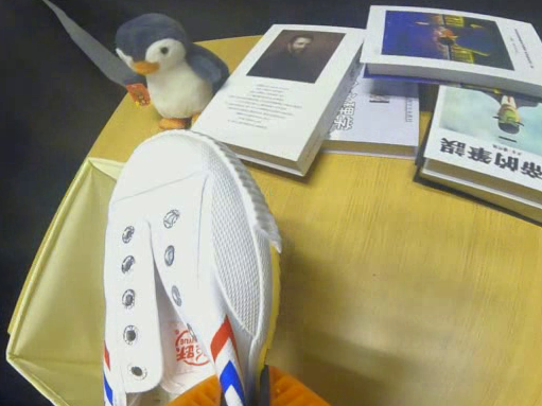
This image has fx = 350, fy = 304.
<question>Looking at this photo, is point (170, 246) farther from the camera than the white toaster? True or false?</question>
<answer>I don't see the white toaster anywhere in the frame.</answer>
<question>State how much farther from the camera point (25, 302) is than the white canvas shoe at (184, 263).</question>
<answer>Point (25, 302) is farther by 163 millimeters.</answer>
<question>Depth reading at the wooden table at (458, 338)?</question>
<answer>297 millimeters, roughly.</answer>
<question>Estimate the real-world distance between point (18, 315) and the plush penguin at (170, 67).</question>
<answer>Approximately 417 millimeters.</answer>
<question>From point (457, 282), how far is point (502, 168)?</question>
<answer>Best guess: 145 millimeters.</answer>
